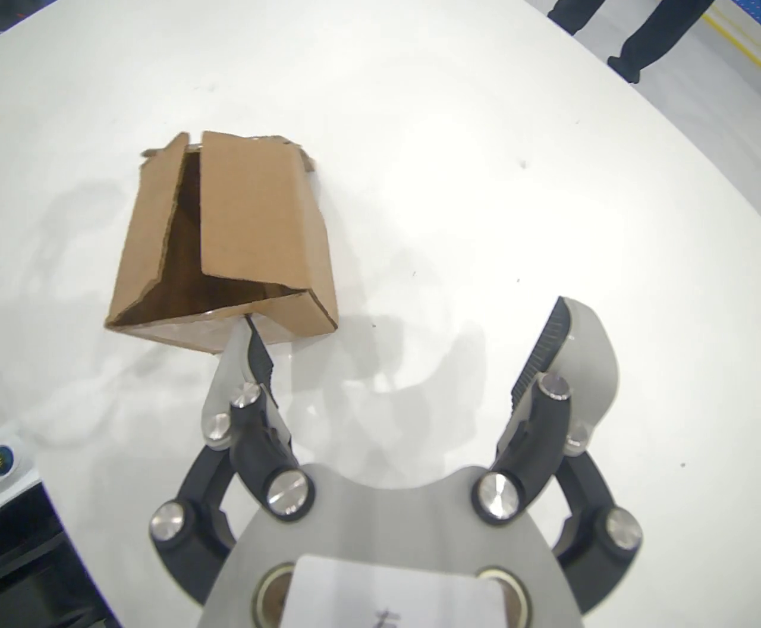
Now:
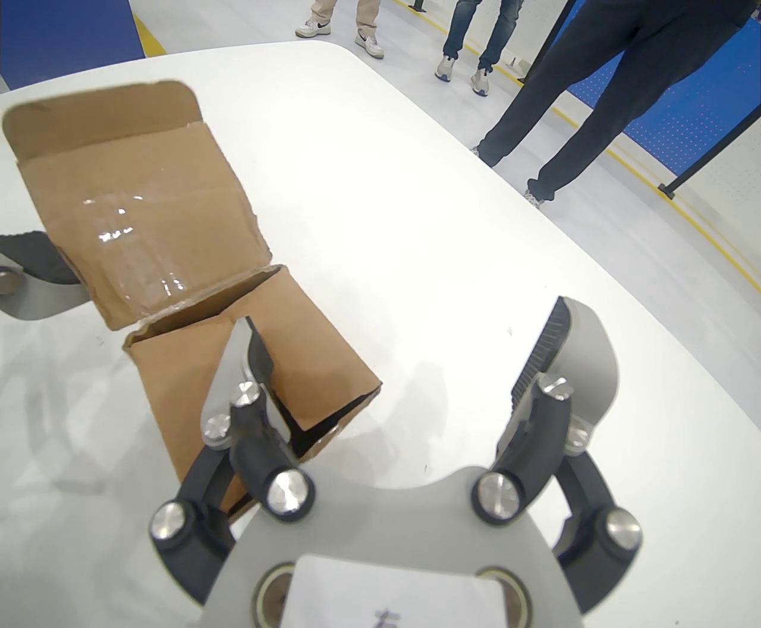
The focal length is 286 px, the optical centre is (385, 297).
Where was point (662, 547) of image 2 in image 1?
[672, 380]
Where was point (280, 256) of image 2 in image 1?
[280, 95]
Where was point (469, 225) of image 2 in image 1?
[487, 55]
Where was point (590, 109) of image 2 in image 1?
out of view
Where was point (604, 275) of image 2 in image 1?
[654, 110]
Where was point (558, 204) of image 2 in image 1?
[645, 86]
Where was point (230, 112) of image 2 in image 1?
out of view
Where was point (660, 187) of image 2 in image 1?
out of view
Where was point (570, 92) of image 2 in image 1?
out of view
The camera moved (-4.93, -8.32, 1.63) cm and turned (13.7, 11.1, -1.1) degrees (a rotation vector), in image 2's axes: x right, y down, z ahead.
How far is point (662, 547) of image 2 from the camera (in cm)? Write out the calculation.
Match in image 1: (672, 380)
Lens distortion: too large to triangulate
Depth ≈ 19.7 cm
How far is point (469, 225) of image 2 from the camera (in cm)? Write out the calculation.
Match in image 1: (487, 55)
Lens distortion: too large to triangulate
Depth ≈ 31.9 cm
